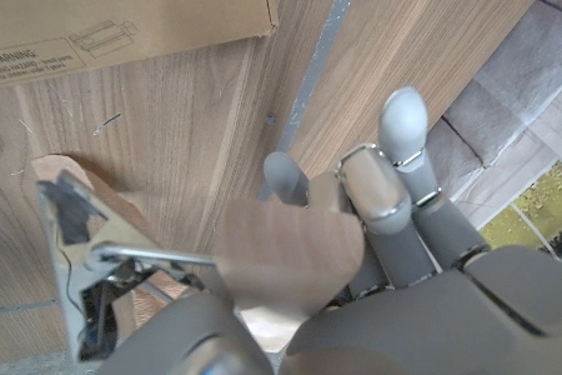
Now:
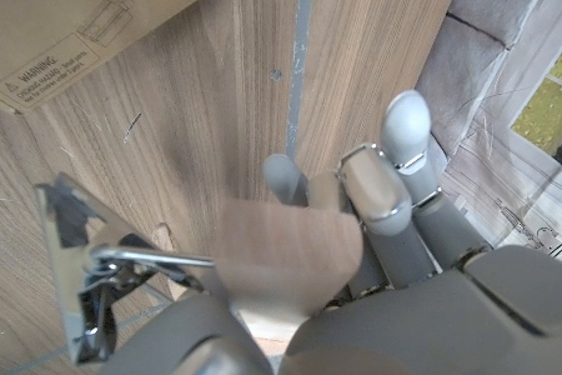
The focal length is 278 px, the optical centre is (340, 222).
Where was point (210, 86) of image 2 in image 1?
[201, 111]
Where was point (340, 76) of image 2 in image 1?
[332, 138]
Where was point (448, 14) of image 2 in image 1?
[443, 117]
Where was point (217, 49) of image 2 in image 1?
[218, 82]
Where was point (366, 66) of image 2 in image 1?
[359, 137]
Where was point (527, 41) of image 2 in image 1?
[501, 168]
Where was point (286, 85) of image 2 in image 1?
[278, 131]
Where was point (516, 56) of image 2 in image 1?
[490, 177]
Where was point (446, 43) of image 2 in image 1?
[436, 140]
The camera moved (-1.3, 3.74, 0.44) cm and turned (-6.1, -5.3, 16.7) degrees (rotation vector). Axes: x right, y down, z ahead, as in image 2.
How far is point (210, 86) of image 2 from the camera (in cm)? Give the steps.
Match in image 1: (201, 111)
Lens distortion: small, but non-square pixels can throw off triangulation
Depth by eye ≈ 31.3 cm
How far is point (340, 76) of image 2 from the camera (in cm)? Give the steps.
Match in image 1: (332, 138)
Lens distortion: small, but non-square pixels can throw off triangulation
Depth by eye ≈ 40.9 cm
